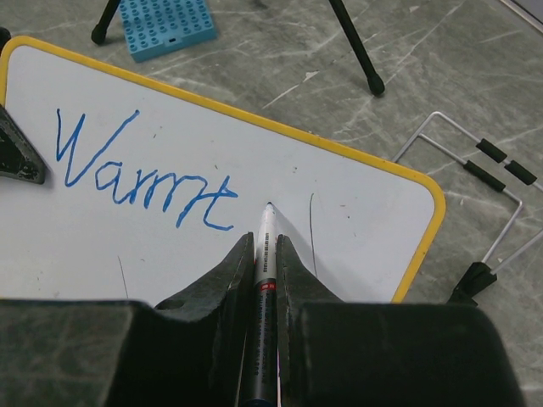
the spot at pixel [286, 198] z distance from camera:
20.0 cm
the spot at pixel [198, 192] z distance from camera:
21.3 cm
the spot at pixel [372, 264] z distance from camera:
19.7 cm
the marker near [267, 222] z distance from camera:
17.6 cm
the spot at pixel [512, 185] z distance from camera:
40.6 cm
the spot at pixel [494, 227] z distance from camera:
39.2 cm
